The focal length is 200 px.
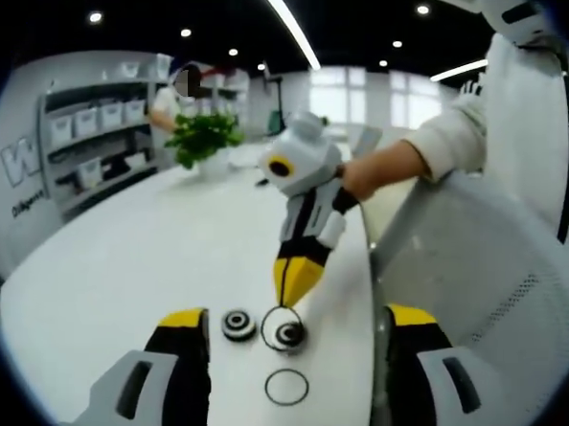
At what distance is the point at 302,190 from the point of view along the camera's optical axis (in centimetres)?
22.9

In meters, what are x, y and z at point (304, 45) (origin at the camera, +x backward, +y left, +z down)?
(-2.776, -0.319, -3.063)

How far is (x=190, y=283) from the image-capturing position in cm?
29.0

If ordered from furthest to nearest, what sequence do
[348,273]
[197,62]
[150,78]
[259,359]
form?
[197,62]
[150,78]
[348,273]
[259,359]

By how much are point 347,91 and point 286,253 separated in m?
5.19

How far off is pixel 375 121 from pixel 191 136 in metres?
4.79

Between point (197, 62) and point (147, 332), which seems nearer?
point (147, 332)

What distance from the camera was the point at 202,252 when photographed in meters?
0.37

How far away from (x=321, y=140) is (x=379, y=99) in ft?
17.02

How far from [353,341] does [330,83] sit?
530.1cm

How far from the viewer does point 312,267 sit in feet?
0.57

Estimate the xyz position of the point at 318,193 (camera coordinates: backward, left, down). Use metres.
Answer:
(-0.211, -0.036, -0.020)

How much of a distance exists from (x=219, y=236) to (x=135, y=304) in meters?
0.23

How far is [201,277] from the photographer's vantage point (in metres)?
0.30

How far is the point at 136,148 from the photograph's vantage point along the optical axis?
2225mm

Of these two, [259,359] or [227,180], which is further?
[227,180]

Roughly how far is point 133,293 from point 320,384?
315 mm

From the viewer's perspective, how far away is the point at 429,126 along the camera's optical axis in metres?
0.22

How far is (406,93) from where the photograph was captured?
3720 mm

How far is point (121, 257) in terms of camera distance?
34.8cm

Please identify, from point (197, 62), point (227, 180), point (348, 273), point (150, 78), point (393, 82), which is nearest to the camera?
point (348, 273)

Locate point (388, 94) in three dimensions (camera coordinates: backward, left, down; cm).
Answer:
(-388.9, -250.4, -292.5)

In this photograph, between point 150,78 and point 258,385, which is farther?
point 150,78
